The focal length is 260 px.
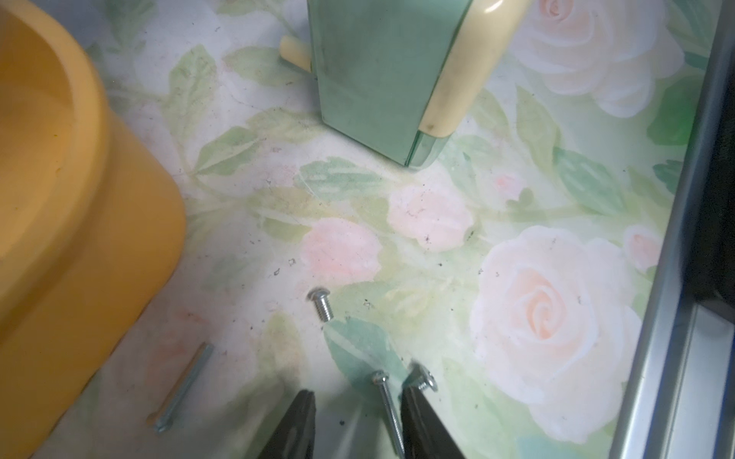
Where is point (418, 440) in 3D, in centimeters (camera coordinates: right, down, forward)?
(1.6, 5.0, 7.0)

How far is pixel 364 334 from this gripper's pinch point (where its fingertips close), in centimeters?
2.6

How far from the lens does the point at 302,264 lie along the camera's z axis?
4.89 inches

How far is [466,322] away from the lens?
124 millimetres

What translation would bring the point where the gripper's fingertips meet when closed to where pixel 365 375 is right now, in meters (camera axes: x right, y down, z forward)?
(0.002, 0.004, 0.019)

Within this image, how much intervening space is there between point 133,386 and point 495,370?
15.9 centimetres

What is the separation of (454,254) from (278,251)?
0.290 ft

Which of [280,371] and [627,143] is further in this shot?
[627,143]

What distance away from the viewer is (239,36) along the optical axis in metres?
0.153

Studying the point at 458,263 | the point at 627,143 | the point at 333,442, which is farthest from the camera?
the point at 627,143

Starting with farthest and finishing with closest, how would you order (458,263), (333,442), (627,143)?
1. (627,143)
2. (458,263)
3. (333,442)

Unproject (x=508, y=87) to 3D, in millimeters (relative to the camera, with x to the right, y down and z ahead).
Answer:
(92, -91, 160)

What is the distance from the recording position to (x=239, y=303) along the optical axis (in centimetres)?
11.8

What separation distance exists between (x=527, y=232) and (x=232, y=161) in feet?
0.525

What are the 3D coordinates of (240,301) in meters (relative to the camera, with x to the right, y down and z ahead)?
(-0.055, 0.025, 0.118)

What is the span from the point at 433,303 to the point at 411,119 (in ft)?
0.258

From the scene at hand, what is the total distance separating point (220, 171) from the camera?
13.2cm

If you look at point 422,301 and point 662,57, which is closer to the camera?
point 422,301

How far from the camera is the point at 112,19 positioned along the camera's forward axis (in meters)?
0.150

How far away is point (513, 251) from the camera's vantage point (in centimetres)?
13.5

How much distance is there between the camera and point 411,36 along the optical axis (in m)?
0.079

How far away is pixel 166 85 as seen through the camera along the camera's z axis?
0.466 ft

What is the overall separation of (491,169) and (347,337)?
0.116 metres

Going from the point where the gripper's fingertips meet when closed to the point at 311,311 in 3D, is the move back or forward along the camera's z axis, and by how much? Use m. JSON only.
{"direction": "forward", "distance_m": 0.024}

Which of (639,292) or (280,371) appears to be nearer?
(280,371)

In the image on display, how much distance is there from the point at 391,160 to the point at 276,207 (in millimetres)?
65

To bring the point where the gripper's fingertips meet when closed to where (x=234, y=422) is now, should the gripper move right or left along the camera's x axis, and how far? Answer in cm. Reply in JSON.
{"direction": "left", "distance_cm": 5.2}
